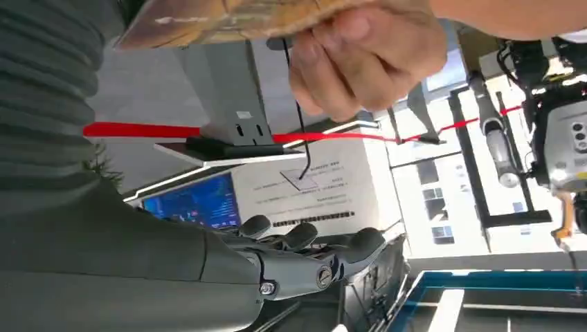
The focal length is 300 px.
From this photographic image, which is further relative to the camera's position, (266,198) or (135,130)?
(266,198)

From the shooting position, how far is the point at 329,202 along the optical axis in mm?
5302

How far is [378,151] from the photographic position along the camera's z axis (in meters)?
5.30

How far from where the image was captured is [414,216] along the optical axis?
5353mm

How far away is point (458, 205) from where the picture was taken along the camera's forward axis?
5.00 meters

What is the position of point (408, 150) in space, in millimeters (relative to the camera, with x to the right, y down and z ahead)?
(2042, -314, 5321)

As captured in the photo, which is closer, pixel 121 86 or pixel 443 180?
pixel 121 86

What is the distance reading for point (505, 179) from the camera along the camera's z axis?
147.6 centimetres

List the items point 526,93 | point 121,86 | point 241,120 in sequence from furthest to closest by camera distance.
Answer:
point 121,86 → point 526,93 → point 241,120

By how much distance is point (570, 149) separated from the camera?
1.30m

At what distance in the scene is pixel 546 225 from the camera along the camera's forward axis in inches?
171.99

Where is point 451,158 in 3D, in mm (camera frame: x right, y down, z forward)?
(2658, -169, 5024)

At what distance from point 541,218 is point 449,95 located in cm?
230.6

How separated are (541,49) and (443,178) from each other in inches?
159.04

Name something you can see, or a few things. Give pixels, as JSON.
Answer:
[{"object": "card", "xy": [236, 18]}]

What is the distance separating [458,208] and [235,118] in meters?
5.01

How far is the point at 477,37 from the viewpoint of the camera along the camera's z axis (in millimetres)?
2004

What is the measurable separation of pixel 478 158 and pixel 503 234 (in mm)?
1260
